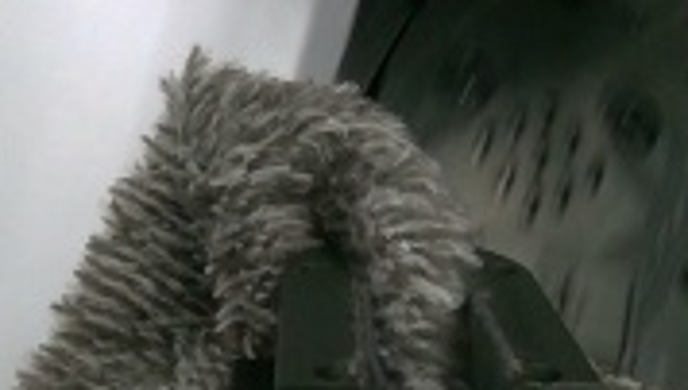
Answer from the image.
* **more distant of the point at 566,125 / the point at 133,117:** The point at 133,117.
* **straight-line distance the point at 566,179 to the point at 566,125:** 1.0 cm.
* **Euclidean the point at 628,117–the point at 133,117:** 9.0 cm.
* **depth reading for the point at 566,179:** 11.6 cm.
* **the point at 90,25 depth:** 16.8 cm.
* **lens-to-point at 628,117 distance:** 12.9 cm.
* **direct distance the point at 604,233–the point at 566,164:** 1.1 cm.
* **the point at 604,233 distance to camera:** 11.3 cm.
